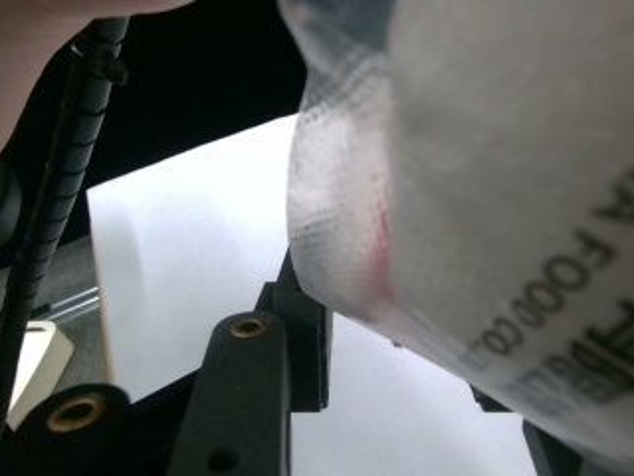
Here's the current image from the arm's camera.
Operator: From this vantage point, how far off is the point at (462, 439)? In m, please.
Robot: 0.190 meters
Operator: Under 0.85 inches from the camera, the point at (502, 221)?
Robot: No
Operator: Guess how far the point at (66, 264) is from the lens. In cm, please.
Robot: 135.5 centimeters
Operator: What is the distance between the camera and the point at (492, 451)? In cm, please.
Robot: 18.4 centimeters
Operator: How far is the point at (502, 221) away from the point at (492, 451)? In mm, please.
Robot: 177 millimeters
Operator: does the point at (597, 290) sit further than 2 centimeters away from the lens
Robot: Yes
